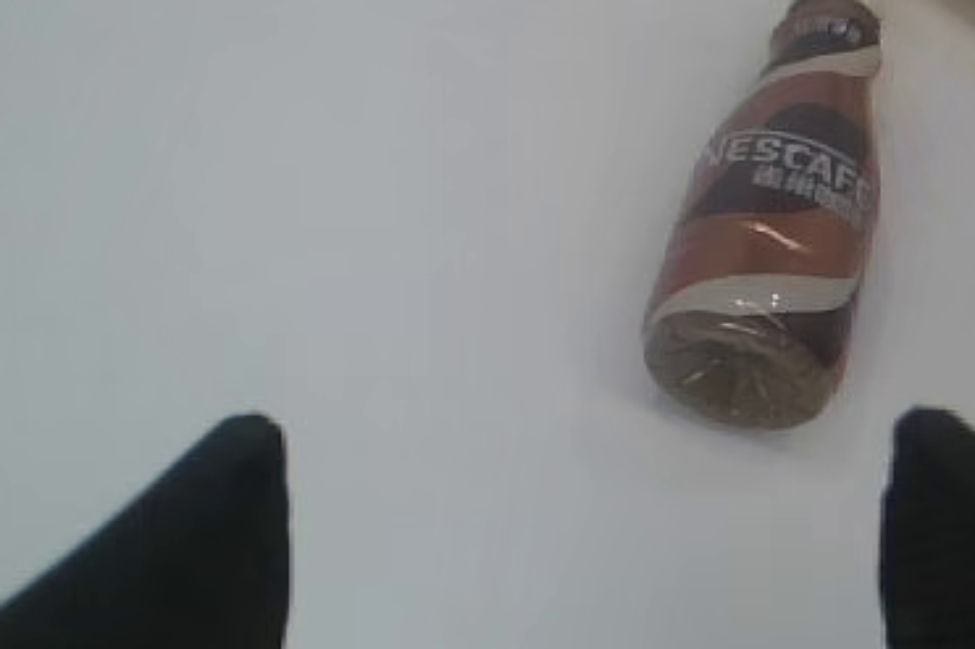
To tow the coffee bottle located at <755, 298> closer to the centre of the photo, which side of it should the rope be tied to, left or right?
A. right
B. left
B
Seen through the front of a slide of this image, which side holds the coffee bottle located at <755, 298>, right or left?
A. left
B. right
B
